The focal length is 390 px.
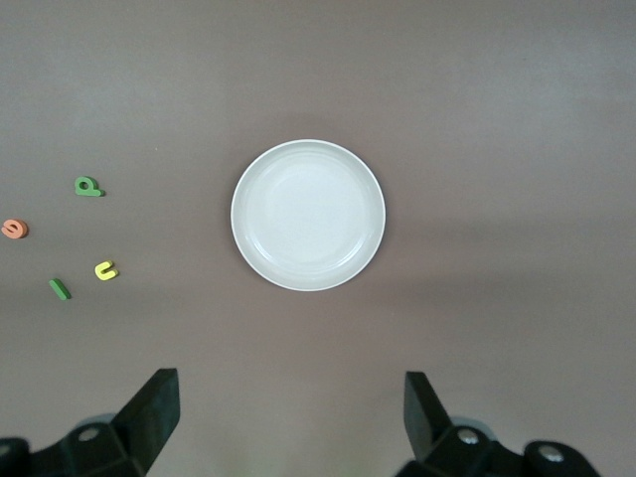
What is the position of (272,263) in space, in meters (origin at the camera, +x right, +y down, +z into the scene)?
(-0.065, 0.032, 0.523)

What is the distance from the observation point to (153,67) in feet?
1.544

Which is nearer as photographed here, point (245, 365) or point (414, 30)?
point (414, 30)

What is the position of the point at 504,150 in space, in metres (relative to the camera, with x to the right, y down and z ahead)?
(0.242, -0.118, 0.504)

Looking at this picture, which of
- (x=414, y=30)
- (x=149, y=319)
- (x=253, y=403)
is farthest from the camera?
(x=253, y=403)

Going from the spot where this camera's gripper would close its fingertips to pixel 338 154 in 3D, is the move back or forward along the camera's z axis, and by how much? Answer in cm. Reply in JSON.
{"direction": "forward", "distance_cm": 31.9}

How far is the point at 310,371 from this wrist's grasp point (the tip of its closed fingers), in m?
0.431

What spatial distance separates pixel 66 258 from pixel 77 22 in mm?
301

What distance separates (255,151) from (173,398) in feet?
1.300

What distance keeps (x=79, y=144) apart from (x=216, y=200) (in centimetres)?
18.6

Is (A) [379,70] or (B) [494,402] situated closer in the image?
(A) [379,70]

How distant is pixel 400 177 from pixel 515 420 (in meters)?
0.427

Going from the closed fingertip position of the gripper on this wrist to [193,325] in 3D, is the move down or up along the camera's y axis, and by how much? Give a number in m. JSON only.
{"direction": "down", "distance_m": 0.063}

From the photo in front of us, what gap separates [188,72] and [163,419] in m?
0.447

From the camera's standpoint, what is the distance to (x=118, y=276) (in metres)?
0.532

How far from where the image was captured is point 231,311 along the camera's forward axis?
21.59 inches

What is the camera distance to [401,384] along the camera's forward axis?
58.1 cm

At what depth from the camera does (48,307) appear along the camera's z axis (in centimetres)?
54.1

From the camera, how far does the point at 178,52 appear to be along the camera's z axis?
18.40 inches

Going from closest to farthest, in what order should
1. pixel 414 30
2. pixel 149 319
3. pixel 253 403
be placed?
pixel 414 30 < pixel 149 319 < pixel 253 403

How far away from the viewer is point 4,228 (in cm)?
50.2

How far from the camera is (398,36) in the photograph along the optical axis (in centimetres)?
47.0

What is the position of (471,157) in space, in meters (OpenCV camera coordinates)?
(0.199, -0.109, 0.506)

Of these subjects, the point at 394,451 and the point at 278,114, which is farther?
the point at 394,451

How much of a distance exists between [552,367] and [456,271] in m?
0.221

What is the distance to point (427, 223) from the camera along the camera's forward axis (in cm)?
52.4

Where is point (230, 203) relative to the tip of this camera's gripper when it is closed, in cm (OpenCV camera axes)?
(-11.0, -10.9, 34.9)
